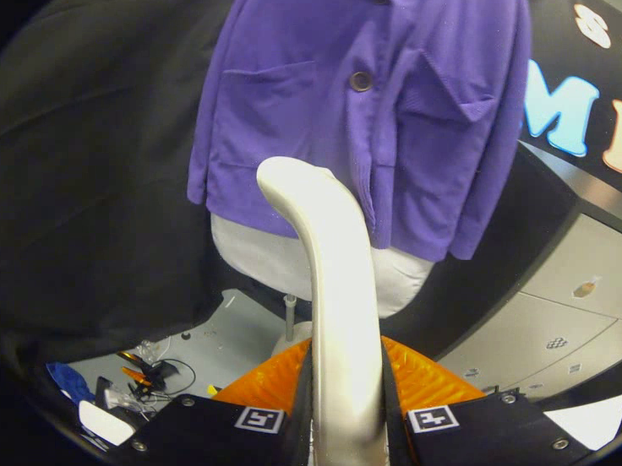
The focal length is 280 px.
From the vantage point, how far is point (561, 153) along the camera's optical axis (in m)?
0.553

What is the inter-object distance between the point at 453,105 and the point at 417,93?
0.114 feet

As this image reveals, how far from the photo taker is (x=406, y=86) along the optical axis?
0.206 m

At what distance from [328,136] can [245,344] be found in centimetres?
107.7

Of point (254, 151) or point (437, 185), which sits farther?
point (254, 151)

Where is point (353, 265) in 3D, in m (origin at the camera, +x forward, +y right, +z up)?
(0.124, 0.019, -0.017)

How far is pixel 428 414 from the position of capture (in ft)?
0.200

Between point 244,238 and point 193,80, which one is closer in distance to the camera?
point 244,238

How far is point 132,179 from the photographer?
0.684 meters

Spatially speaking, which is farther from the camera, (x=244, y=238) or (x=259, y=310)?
(x=259, y=310)

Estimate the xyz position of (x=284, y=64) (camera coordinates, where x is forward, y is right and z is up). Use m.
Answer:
(0.244, -0.036, 0.204)

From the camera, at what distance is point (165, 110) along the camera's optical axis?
654 millimetres

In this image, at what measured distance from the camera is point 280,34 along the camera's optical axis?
0.737 feet

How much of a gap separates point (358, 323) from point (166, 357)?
1.178 metres

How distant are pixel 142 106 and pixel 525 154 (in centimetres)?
90.5

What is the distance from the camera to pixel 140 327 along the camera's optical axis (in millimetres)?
899

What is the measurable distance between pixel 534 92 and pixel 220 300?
153.0 centimetres

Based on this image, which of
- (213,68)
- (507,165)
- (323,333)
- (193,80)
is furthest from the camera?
(193,80)

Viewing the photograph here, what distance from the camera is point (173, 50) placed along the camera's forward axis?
1.811ft

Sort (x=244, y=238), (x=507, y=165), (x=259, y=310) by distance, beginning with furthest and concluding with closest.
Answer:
1. (x=259, y=310)
2. (x=244, y=238)
3. (x=507, y=165)

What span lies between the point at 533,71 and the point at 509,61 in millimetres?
640

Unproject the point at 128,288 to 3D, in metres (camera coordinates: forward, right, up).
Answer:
(0.809, -0.652, -0.226)

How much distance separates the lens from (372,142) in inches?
9.30
